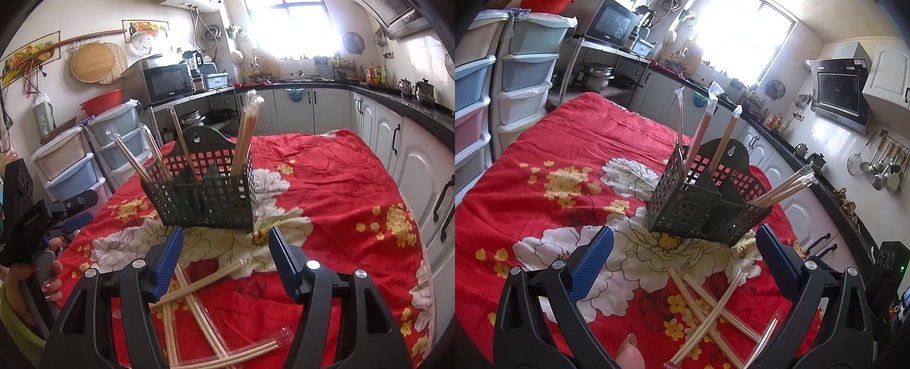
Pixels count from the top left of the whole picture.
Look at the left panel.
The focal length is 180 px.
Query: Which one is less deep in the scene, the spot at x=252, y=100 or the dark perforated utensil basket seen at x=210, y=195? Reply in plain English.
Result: That would be the spot at x=252, y=100.
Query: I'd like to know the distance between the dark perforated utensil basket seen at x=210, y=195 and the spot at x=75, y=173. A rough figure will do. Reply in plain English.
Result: Around 848 millimeters.
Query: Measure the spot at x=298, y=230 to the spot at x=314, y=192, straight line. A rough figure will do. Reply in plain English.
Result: Straight line: 106 millimeters.
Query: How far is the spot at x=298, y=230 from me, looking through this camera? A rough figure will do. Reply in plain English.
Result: About 238 millimeters from the camera.
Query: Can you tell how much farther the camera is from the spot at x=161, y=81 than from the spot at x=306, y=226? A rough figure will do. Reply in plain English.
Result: Estimated 729 millimeters.
